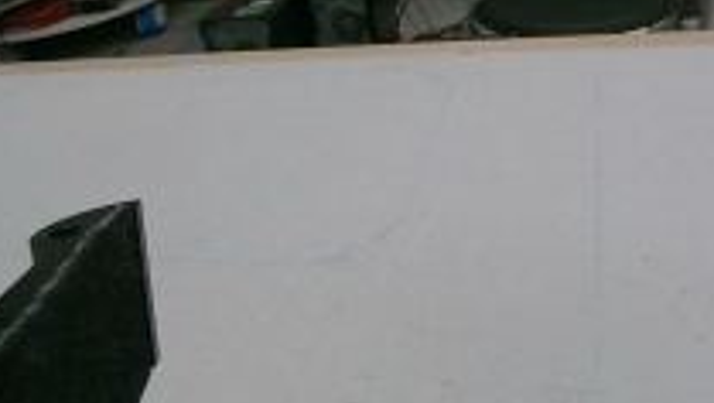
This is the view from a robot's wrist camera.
Give me the direct distance from the spot at pixel <312, 336> to the spot at pixel <15, 39>. [centimeters]
Estimated: 292.7 cm.
What's the distance from my viewpoint to the spot at pixel <336, 11>? [centimeters]
It's 182.3 cm away.
Could you estimate how far the spot at pixel <616, 196> is from the camera? [centimeters]
That's 27.2 cm.
closest to cam between the spot at pixel <220, 360> and the spot at pixel <117, 244>?
Pretty sure it's the spot at pixel <117, 244>.
Measure how far the spot at pixel <220, 360> and the spot at pixel <575, 148> are from each other. [centimeters]
17.0 cm
